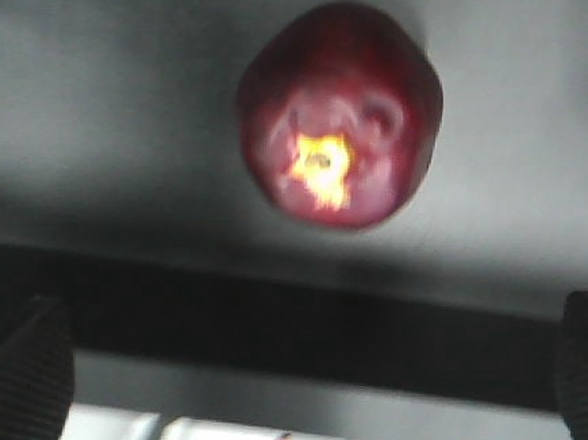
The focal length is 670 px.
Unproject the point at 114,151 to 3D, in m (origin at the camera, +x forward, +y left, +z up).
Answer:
(0.298, 0.080, 0.031)

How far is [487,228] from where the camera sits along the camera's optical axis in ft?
0.965

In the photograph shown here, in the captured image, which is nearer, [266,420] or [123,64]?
[266,420]

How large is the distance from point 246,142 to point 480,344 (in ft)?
0.437

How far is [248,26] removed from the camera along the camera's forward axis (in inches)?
10.84

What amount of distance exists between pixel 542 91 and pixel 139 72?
170 millimetres

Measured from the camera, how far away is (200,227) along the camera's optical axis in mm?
304

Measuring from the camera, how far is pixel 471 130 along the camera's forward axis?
11.02 inches

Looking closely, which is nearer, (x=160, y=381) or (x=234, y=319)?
(x=160, y=381)

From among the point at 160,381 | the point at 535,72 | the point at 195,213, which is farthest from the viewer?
the point at 195,213

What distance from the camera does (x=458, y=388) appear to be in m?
0.247

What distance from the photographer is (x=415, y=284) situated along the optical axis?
304mm

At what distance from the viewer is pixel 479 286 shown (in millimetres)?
303

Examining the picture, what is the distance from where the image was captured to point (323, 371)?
24.7cm

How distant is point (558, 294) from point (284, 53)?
0.567 feet

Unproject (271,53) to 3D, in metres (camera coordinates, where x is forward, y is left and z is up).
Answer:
(0.227, 0.008, 0.057)

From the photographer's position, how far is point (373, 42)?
0.686 feet

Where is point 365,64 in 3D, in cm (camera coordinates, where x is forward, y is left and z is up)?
(20.4, -2.2, 4.9)

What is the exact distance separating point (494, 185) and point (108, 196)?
17.1 cm

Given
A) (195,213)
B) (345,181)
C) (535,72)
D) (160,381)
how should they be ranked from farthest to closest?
(195,213)
(535,72)
(160,381)
(345,181)

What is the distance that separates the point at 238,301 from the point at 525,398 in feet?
0.385

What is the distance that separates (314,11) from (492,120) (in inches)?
3.68
